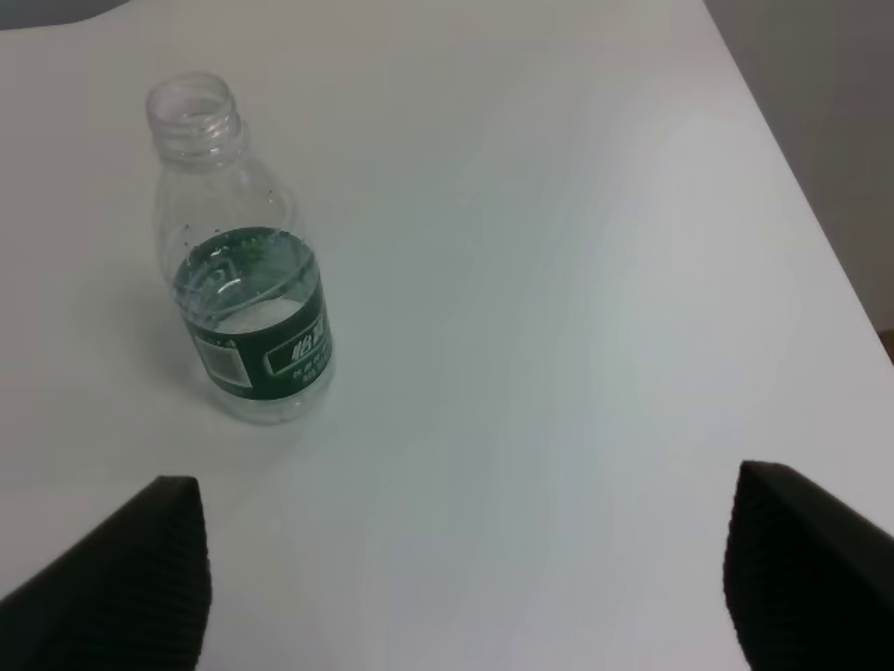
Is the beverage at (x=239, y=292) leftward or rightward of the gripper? left
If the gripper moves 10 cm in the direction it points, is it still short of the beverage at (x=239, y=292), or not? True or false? True.
